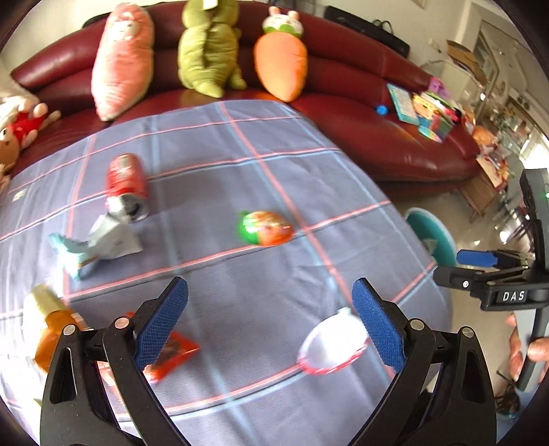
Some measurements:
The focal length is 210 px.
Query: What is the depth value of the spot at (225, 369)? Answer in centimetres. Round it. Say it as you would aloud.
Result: Seventeen centimetres.
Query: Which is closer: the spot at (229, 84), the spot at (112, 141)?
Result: The spot at (112, 141).
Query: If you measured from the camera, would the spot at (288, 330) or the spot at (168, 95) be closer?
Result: The spot at (288, 330).
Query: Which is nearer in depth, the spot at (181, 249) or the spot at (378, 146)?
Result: The spot at (181, 249).
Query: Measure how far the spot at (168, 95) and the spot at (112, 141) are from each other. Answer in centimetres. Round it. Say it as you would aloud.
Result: Forty-three centimetres.
